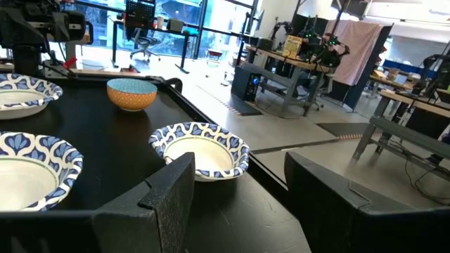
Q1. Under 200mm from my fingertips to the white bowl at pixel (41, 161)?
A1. no

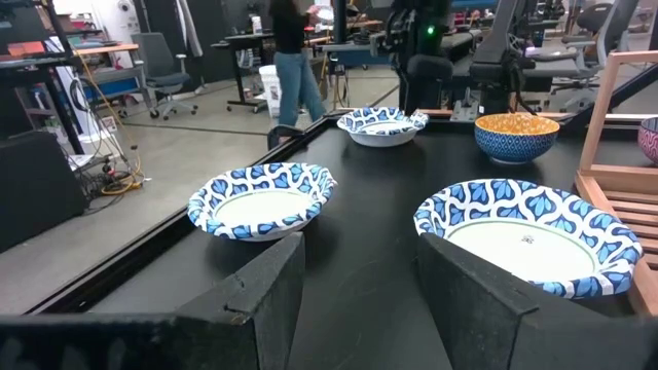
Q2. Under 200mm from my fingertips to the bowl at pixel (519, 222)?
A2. no

